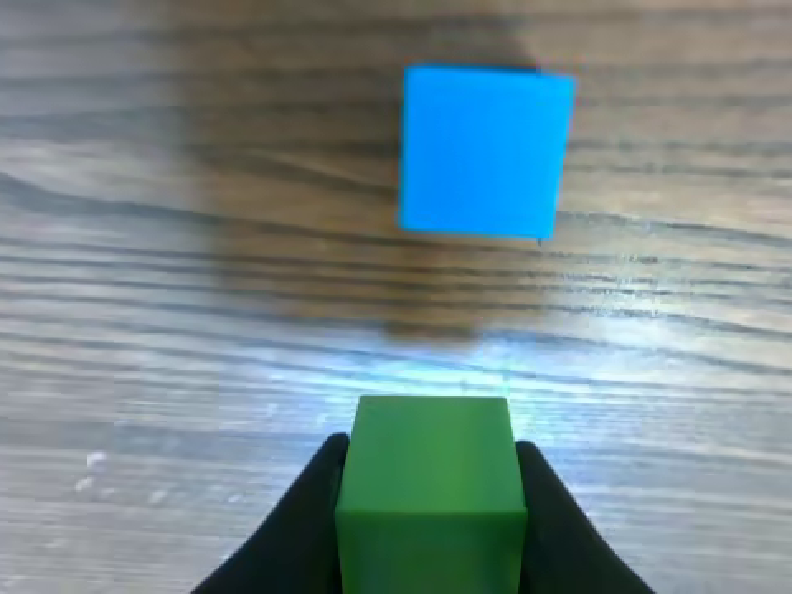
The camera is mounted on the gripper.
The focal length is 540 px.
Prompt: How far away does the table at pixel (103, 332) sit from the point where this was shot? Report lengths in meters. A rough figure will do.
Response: Roughly 0.12 meters from the viewpoint.

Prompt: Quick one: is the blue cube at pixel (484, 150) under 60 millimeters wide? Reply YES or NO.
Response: YES

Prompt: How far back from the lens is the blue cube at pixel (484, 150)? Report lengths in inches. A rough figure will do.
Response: It's 3 inches away.

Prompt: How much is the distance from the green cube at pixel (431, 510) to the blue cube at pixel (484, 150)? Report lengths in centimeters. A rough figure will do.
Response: My estimate is 5 centimeters.

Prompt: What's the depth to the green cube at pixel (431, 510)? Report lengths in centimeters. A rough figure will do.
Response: About 7 centimeters from the camera.

